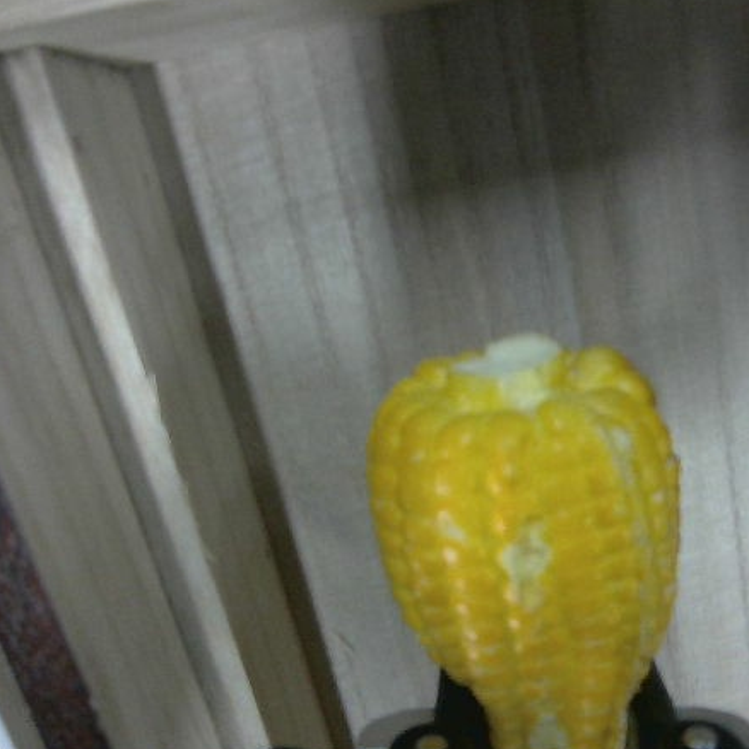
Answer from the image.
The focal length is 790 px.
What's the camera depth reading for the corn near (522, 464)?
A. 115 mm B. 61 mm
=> A
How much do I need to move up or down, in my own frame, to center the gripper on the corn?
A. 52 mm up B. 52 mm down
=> A
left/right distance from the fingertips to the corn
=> 6 mm to the left
